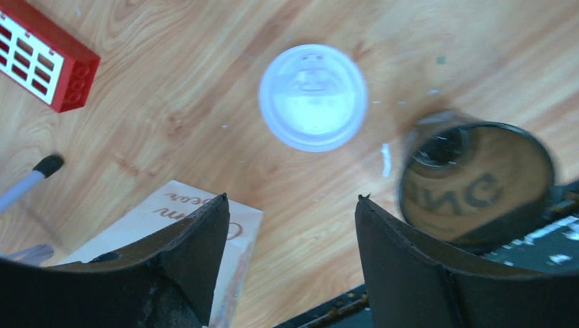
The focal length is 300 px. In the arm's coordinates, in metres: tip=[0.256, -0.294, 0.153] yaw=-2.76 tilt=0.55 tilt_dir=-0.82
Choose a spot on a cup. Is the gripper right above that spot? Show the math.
Cup: at (476, 181)
Spot straight below the gripper: (324, 131)
Gap right in the picture ~ 0.124 m
Gap up in the picture ~ -0.021 m
Picture right, in the arm's axes = (cos(yaw), sin(yaw)) = (cos(-2.76), sin(-2.76)) = (-0.928, -0.372)
Picture up, in the arm's axes = (-sin(yaw), cos(yaw)) = (0.372, -0.928)
Move = gap right * picture right + gap up * picture up = 0.124 * (-0.928, -0.372) + (-0.021) * (0.372, -0.928) = (-0.123, -0.027) m
Target = tip + move = (0.256, -0.294) + (-0.123, -0.027) = (0.133, -0.321) m
Length of the move = sqrt((-0.123)**2 + (-0.027)**2) = 0.126 m
Lined up (within 0.02 m)? 0.126 >= 0.02, so no
